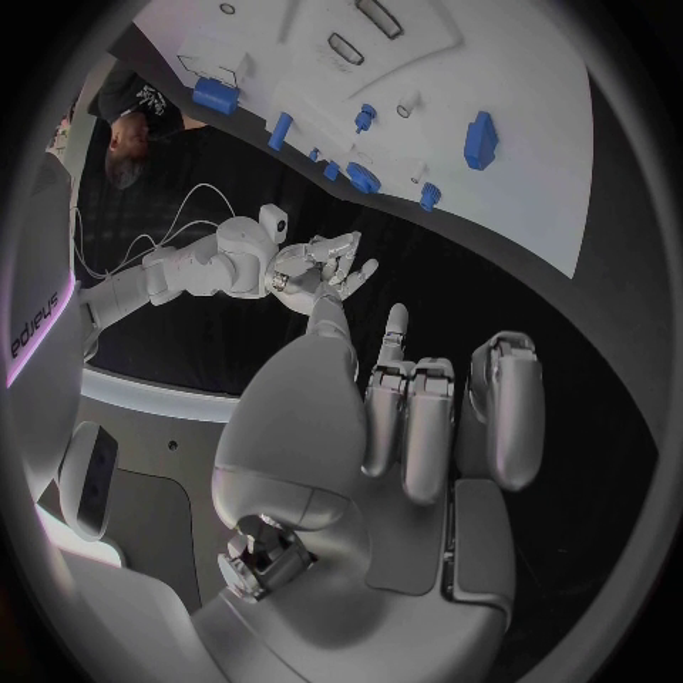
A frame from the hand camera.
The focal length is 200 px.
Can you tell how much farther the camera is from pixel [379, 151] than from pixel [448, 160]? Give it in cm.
around 6.1 cm
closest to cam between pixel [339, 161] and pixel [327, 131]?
pixel [327, 131]
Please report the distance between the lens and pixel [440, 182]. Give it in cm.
around 16.3 cm
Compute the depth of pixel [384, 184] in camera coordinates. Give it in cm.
around 26.1 cm
